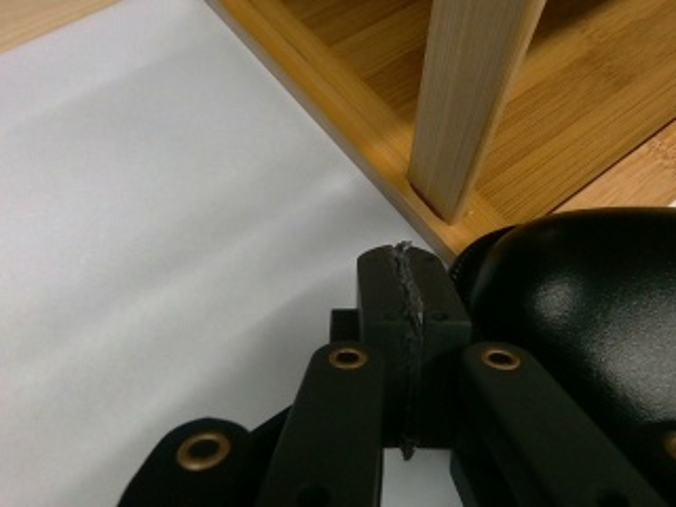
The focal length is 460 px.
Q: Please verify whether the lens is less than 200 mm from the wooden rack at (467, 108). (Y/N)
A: Y
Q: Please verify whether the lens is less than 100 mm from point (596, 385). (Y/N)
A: Y
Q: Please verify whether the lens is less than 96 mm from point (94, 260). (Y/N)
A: N
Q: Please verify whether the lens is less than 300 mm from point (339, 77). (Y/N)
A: Y
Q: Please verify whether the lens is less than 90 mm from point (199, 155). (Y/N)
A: N
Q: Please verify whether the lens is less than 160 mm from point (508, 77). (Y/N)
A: Y
